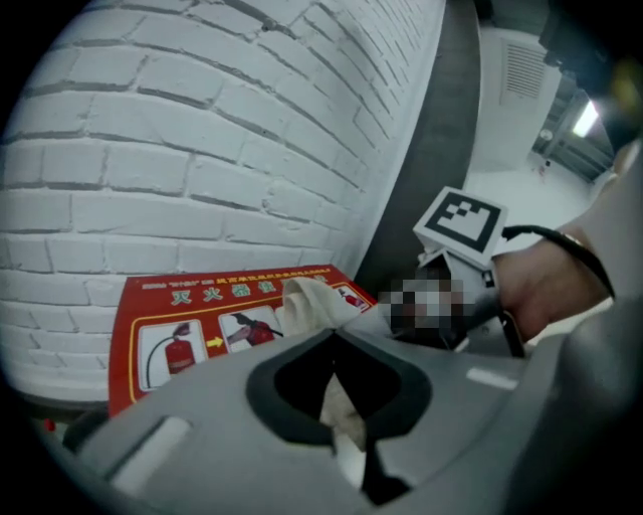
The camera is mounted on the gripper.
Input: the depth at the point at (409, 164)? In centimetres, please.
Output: ~40.0 cm
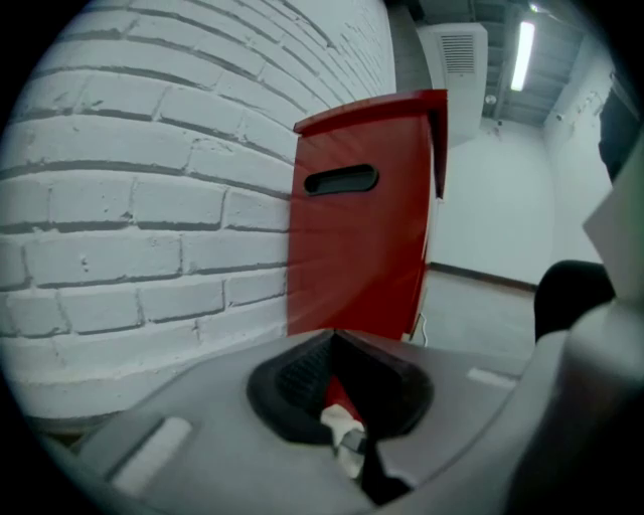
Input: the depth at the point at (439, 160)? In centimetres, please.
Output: ~17.0 cm
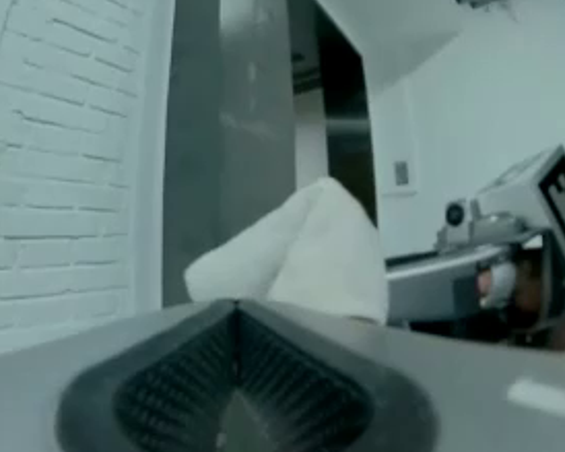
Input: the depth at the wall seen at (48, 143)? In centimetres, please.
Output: ~52.5 cm
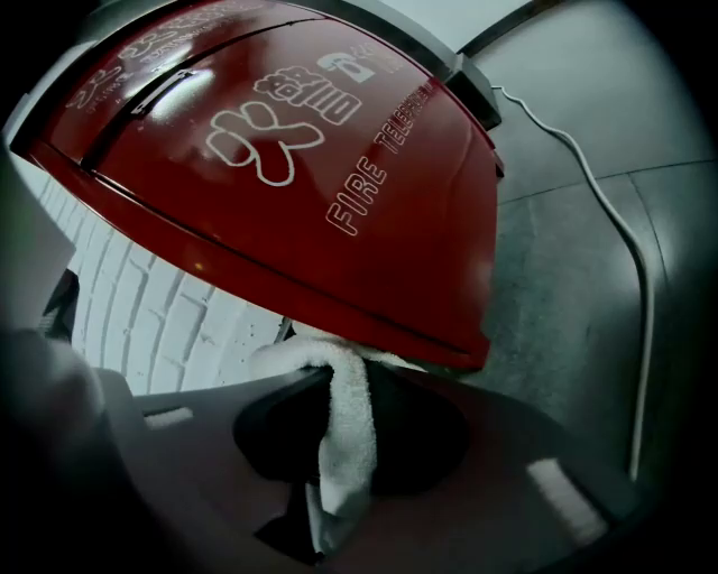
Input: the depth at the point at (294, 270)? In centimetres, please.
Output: ~7.0 cm
